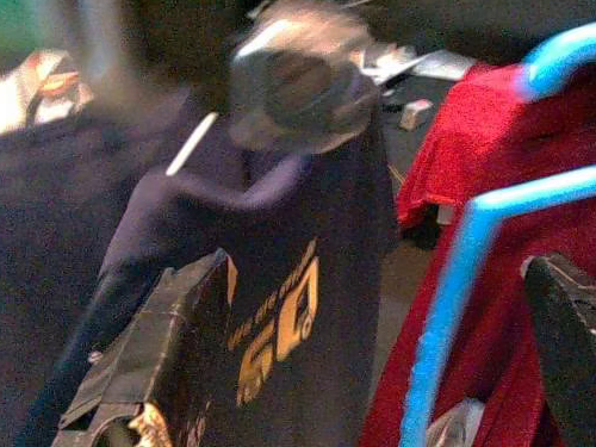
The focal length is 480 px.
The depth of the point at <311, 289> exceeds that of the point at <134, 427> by 0.29 m.
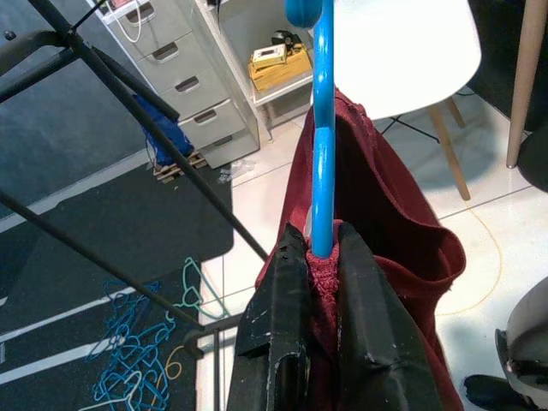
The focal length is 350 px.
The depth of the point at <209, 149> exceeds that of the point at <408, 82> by 0.66 m.
